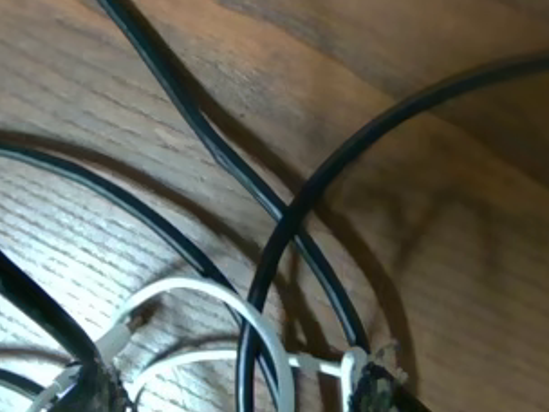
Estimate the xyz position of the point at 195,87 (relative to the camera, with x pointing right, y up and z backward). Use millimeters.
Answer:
(-21, 32, -156)

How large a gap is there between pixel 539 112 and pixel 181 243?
0.316 ft

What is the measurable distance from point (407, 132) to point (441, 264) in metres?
0.04

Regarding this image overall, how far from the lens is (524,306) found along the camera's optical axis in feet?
0.51

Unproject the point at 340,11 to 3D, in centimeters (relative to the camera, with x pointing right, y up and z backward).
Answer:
(1.6, 4.9, -15.0)

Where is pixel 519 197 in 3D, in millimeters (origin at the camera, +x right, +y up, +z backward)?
(61, 2, -153)

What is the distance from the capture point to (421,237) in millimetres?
156

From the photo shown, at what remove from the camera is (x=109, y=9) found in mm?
152

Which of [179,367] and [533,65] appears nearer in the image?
[533,65]

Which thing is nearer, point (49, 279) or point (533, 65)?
point (533, 65)

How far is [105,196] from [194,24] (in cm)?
5.3

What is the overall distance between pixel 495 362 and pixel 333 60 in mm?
90

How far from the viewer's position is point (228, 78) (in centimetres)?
15.5

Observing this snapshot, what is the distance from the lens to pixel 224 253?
0.530 ft

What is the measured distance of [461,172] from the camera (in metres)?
0.15

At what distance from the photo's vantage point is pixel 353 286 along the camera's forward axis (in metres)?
0.16

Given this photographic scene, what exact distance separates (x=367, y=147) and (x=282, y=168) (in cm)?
2.3

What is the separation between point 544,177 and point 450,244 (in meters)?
0.03

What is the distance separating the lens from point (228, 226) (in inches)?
6.32

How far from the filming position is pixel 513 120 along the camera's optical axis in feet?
0.49
